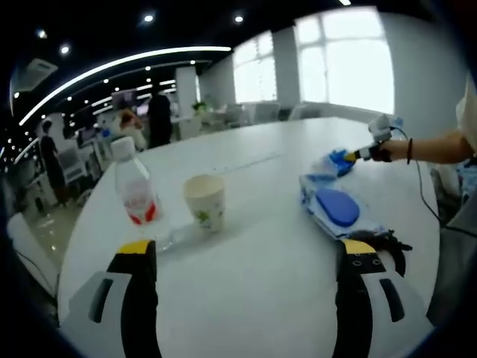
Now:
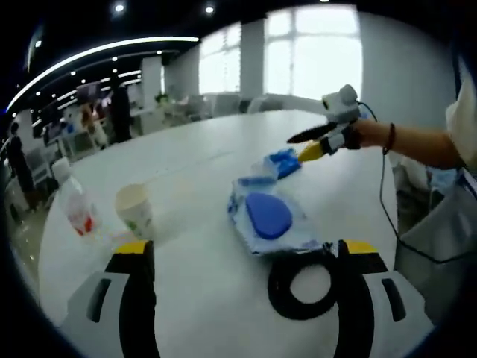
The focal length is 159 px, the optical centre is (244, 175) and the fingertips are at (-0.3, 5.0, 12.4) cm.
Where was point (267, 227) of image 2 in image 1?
[342, 215]
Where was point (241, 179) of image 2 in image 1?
[307, 175]
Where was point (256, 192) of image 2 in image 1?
[321, 187]
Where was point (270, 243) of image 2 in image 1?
[347, 229]
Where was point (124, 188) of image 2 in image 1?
[195, 177]
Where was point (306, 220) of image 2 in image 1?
[370, 210]
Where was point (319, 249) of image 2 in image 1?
[385, 233]
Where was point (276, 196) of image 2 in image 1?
[341, 190]
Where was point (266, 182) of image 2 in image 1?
[328, 179]
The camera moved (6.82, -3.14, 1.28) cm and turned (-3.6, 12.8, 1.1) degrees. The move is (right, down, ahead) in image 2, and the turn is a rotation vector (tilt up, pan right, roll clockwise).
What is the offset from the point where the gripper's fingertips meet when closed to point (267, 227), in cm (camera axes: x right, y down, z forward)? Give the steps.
Match in image 1: (342, 215)
Lens distortion: too large to triangulate
Depth ≈ 22.9 cm
Right of the camera ≈ 3.5 cm
Down from the camera ≈ 7.8 cm
From the fingertips = (right, down, depth) - fingertips = (3.5, 7.8, 22.9) - (-0.3, 5.0, 12.4) = (3.8, 2.8, 10.5) cm
Between the fingers? no
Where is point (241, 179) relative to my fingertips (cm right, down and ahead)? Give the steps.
Match in image 1: (307, 175)
Lens distortion: too large to triangulate
Depth ≈ 32.9 cm
Right of the camera ≈ -0.8 cm
Down from the camera ≈ 0.8 cm
From the fingertips = (right, down, depth) - fingertips = (-0.8, 0.8, 32.9) - (-0.3, 5.0, 12.4) = (-0.5, -4.2, 20.5) cm
Between the fingers? no
